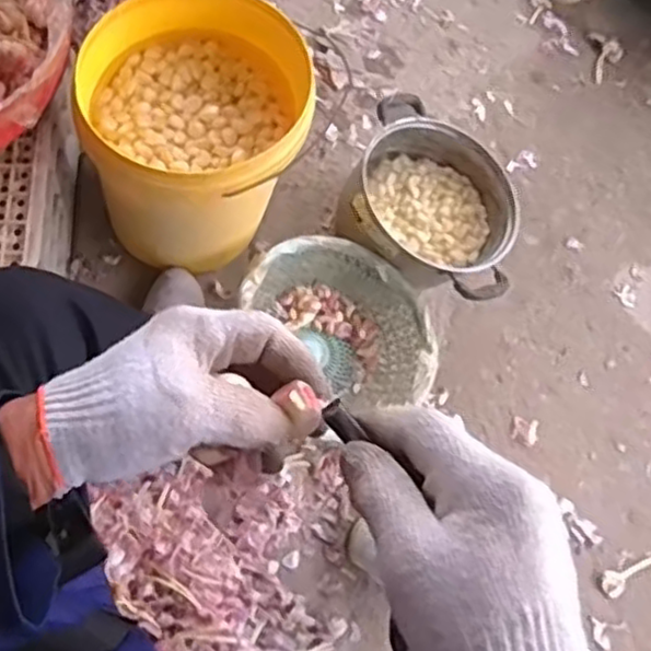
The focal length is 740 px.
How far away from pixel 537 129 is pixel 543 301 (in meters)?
0.483

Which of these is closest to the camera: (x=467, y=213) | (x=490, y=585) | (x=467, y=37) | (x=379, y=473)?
(x=490, y=585)

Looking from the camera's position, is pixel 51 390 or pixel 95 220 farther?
pixel 95 220

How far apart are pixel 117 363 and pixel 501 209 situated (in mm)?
1199

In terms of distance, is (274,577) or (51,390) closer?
(51,390)

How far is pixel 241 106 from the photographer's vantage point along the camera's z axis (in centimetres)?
111.3

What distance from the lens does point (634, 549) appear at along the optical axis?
1.557m

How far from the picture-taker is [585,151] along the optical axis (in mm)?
1954

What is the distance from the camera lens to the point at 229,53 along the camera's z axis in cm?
115.9

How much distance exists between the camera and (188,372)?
1.228 feet

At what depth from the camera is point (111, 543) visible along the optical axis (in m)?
1.118

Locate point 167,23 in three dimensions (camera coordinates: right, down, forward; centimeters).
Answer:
(-23.4, -45.1, 103.6)

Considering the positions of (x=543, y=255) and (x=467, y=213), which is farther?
(x=543, y=255)

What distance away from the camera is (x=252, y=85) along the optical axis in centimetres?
114.1

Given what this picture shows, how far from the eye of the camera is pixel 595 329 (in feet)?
5.659

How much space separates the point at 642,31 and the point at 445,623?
2250mm

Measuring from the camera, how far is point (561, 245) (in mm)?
1764

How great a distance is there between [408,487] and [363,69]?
1490 mm

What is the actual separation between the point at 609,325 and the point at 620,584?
525 millimetres

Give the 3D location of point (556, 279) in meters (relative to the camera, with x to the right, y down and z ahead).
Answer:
(0.463, -0.109, 1.719)

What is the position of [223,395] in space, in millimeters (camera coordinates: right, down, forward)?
(-54, 34, 374)

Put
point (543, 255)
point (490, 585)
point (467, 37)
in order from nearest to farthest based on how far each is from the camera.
1. point (490, 585)
2. point (543, 255)
3. point (467, 37)

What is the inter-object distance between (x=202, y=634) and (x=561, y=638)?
89.3cm
